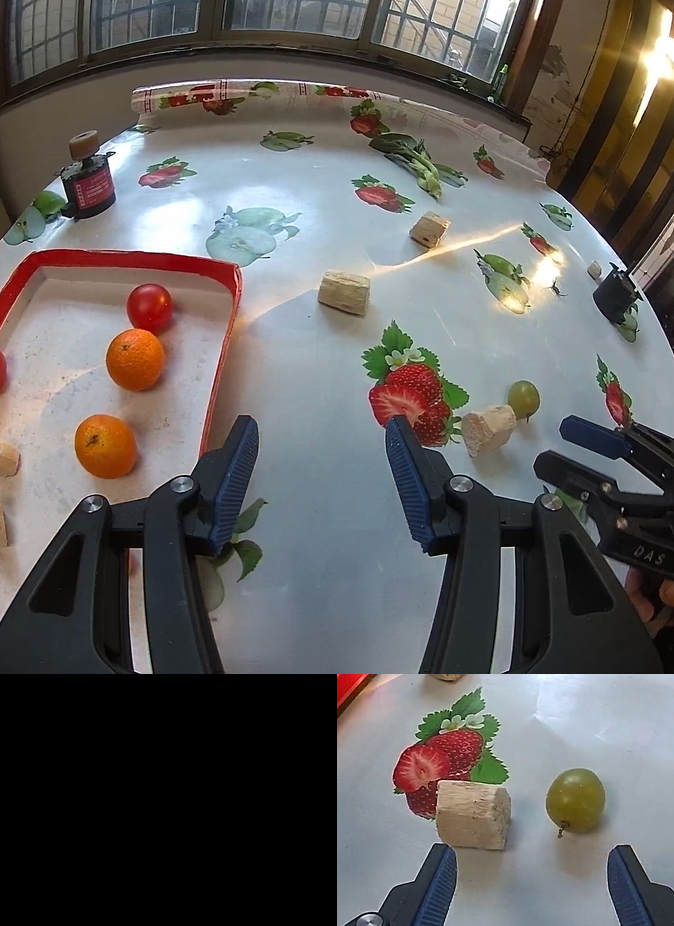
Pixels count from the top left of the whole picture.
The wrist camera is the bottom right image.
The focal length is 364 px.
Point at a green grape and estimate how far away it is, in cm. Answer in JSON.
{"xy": [575, 799], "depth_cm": 14.9}
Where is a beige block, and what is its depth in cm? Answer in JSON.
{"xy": [473, 813], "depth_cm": 15.1}
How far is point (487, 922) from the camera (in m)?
0.146
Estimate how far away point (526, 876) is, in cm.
15.5
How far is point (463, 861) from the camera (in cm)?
16.6
